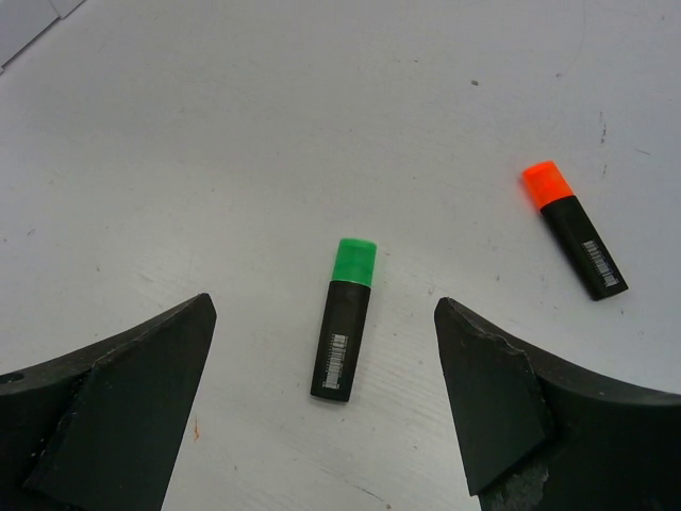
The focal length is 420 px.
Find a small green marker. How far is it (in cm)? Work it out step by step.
Position in the image: (346, 308)
Edge pixels: (329, 398), (359, 240)
Span in pixels = √((359 − 329)² + (398 − 240)²) = 161 px
Physical span ≈ 10.3 cm
Depth = focal length × physical span / span in pixels = 420 × 10.3 / 161 = 26.9 cm
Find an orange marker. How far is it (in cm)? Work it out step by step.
Position in the image: (564, 213)
Edge pixels: (535, 165), (612, 295)
Span in pixels = √((612 − 535)² + (295 − 165)²) = 151 px
Physical span ≈ 10.5 cm
Depth = focal length × physical span / span in pixels = 420 × 10.5 / 151 = 29.2 cm
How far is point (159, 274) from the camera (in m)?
0.294
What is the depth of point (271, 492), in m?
0.236
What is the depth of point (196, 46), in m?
0.386
